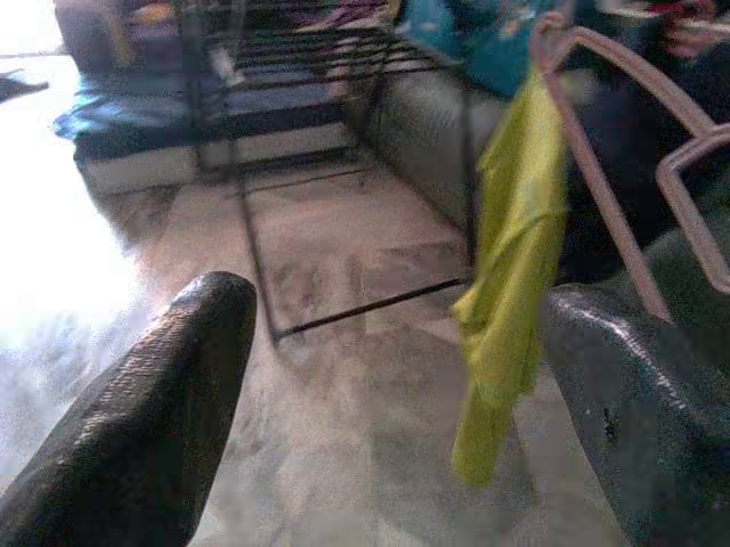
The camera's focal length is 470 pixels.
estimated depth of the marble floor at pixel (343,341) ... 108.4 centimeters
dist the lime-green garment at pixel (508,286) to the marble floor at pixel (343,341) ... 64.7 centimeters
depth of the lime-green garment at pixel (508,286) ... 48.8 centimeters
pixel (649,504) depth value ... 6.5 centimeters
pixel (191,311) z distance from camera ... 7.7 centimeters
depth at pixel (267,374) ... 100.0 centimeters
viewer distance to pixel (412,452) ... 89.3 centimeters
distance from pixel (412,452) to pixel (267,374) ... 34.6 centimeters
